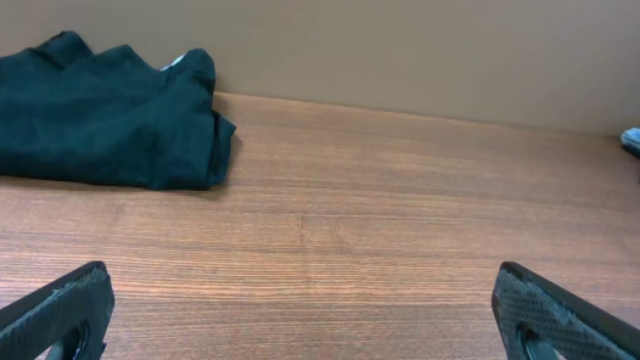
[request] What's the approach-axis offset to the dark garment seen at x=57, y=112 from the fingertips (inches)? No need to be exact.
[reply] 11 inches
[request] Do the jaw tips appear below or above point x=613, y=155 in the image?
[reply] below
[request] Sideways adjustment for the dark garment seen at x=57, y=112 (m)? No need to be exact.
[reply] left by 0.25 metres
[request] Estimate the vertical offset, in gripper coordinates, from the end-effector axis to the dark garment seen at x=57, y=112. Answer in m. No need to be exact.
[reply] down by 0.07 metres
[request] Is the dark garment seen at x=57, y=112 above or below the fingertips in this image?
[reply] above
